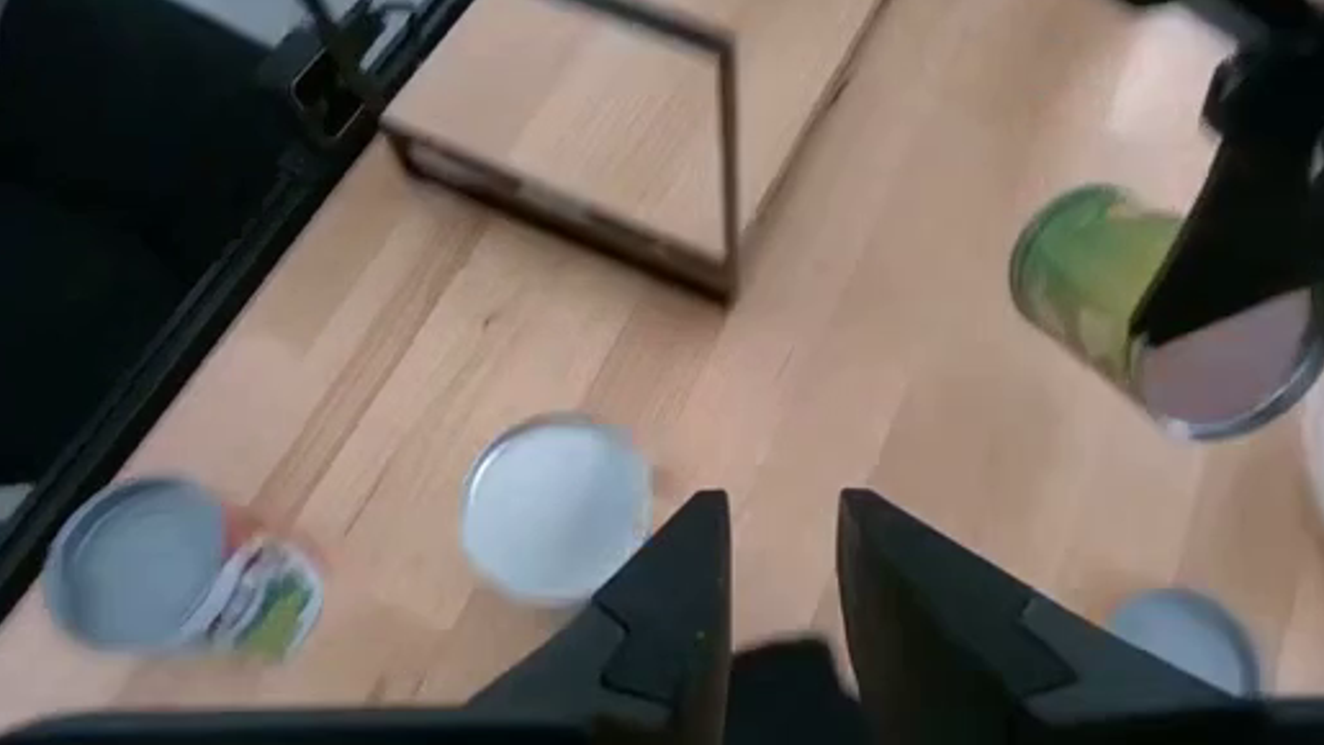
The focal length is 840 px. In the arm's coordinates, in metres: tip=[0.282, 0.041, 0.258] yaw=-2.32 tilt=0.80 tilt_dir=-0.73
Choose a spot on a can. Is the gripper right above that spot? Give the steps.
Can: at (176, 581)
Spot straight below the gripper: (755, 703)
Gap right in the picture ~ -0.209 m
Gap up in the picture ~ 0.037 m
Picture right, in the arm's axes = (cos(yaw), sin(yaw)) = (cos(-2.32), sin(-2.32)) = (-0.681, -0.732)
Picture up, in the arm's axes = (-sin(yaw), cos(yaw)) = (0.732, -0.681)
Move = gap right * picture right + gap up * picture up = -0.209 * (-0.681, -0.732) + 0.037 * (0.732, -0.681) = (0.169, 0.128) m
New position = tip + move = (0.282, 0.041) + (0.169, 0.128) = (0.451, 0.169) m
Distance to move = sqrt(0.169**2 + 0.128**2) = 0.212 m
Lined up (within 0.02 m)? 0.212 >= 0.02, so no
